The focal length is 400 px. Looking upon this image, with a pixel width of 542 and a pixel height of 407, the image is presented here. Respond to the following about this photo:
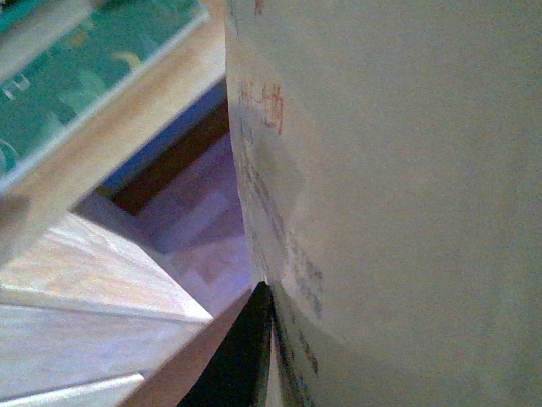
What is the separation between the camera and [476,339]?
1.98 inches

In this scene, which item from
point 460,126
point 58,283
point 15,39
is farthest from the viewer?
point 58,283

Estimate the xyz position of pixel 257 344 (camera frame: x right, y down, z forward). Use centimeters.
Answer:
(-0.2, 2.6, 7.4)

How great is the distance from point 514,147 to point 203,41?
243 millimetres

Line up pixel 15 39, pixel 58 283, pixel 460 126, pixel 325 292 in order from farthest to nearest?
1. pixel 58 283
2. pixel 15 39
3. pixel 325 292
4. pixel 460 126

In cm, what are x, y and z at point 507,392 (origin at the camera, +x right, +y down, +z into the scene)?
(2.9, 2.3, 4.9)

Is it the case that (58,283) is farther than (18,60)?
Yes

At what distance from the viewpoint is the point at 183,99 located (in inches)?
10.45

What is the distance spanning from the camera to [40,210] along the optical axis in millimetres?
247

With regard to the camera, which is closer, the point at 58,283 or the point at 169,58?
the point at 169,58

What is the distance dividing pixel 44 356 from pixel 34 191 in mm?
243

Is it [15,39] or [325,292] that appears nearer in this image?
[325,292]

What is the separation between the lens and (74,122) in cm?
23.9

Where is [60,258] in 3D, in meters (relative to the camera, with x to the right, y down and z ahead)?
(-0.216, 0.056, 0.397)

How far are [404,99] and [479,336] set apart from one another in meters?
0.031

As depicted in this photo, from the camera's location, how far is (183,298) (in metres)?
0.760

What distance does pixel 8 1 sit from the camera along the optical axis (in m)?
0.221

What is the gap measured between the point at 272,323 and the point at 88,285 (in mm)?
379

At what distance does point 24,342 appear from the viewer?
1.145 ft

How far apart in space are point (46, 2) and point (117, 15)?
44 mm

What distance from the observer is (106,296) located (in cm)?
43.1

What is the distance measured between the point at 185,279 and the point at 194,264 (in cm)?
3.8

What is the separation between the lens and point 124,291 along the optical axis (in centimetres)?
49.6
